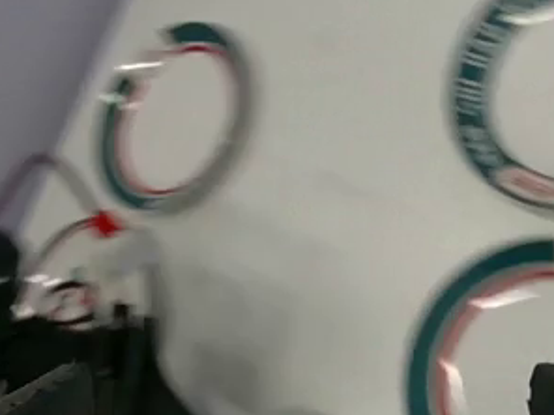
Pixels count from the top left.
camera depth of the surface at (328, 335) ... 577 mm.
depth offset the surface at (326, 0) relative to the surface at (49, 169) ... -174 mm.
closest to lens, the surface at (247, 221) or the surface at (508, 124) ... The surface at (508, 124).
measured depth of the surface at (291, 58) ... 683 mm.
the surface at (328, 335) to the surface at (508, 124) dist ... 211 mm.
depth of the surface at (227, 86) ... 711 mm.
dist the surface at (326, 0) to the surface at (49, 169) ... 376 mm.
